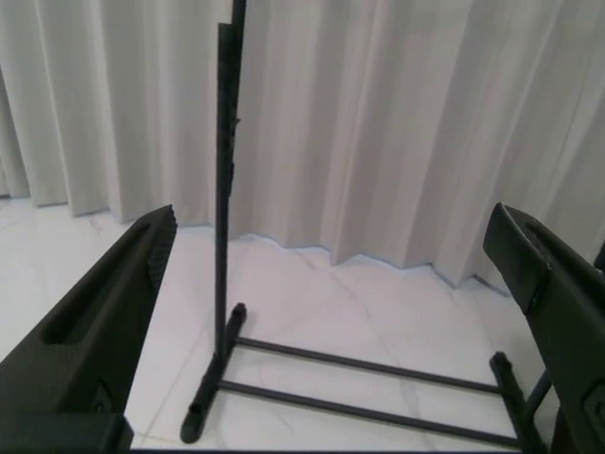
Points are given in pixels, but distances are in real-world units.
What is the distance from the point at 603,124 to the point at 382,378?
938mm

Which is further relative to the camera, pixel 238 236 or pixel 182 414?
pixel 238 236

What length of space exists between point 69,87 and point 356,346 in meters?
1.19

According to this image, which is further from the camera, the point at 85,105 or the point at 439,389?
the point at 85,105

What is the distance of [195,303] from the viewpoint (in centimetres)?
116.2

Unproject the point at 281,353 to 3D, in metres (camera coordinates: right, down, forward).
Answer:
(-0.053, 0.323, 1.036)

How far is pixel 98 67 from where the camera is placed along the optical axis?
125.6 centimetres

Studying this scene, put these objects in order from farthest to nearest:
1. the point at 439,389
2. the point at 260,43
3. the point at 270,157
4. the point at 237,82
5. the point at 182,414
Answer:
1. the point at 270,157
2. the point at 260,43
3. the point at 439,389
4. the point at 182,414
5. the point at 237,82

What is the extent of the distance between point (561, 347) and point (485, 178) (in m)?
1.20

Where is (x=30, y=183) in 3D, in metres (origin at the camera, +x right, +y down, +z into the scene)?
(-0.977, -0.156, 1.449)

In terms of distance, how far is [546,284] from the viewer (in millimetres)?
173

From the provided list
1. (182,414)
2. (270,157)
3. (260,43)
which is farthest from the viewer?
(270,157)

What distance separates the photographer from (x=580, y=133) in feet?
3.74

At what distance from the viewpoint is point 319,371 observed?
3.285ft

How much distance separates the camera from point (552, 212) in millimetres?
1257

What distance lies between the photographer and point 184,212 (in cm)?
146.6

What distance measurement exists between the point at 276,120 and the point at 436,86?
49.2 centimetres

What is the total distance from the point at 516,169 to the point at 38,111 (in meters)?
1.55

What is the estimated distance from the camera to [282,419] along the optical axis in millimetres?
870

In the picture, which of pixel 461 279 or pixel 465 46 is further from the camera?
pixel 461 279

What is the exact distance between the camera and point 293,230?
1.44 metres

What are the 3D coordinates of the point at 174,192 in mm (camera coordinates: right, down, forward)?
(-451, -121, 1437)

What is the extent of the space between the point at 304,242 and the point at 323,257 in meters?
0.09
